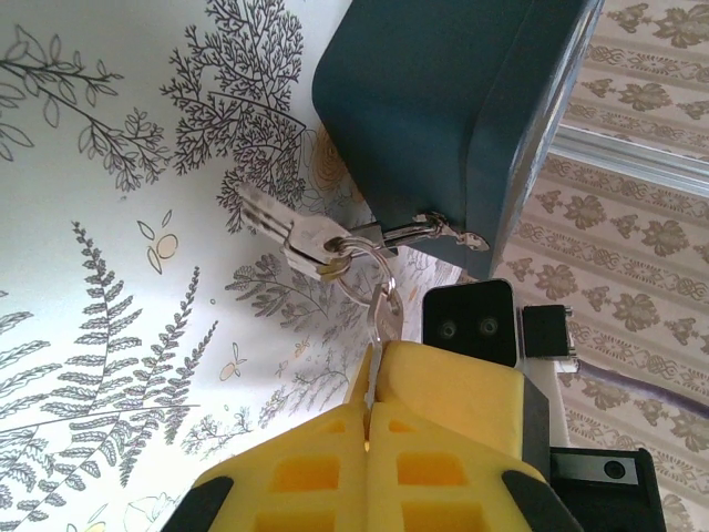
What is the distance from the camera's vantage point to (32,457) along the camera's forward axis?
4.17 inches

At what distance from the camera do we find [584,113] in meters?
0.733

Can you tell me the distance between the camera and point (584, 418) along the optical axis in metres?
0.697

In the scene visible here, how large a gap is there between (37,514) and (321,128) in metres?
0.149

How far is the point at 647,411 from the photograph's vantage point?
67.6cm

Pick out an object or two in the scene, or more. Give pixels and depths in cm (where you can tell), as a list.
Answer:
- ring [347, 286]
- silvery latch [434, 228]: 20.8 cm

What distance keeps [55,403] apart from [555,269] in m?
0.792

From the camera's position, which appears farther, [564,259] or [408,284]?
[564,259]

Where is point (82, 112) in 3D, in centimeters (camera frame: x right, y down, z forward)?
(-5.5, -3.1, 8.5)

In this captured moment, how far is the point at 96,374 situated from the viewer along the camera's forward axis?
4.48 inches

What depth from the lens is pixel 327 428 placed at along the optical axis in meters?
0.080

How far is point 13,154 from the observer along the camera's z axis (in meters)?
0.077

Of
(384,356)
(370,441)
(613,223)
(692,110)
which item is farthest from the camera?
(613,223)

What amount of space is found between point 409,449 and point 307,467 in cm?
1.7

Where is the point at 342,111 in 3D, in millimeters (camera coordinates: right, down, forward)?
(-5, -55, 152)

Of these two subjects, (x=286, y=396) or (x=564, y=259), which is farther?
(x=564, y=259)

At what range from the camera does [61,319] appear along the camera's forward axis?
0.323ft

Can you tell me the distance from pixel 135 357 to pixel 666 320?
0.819 meters
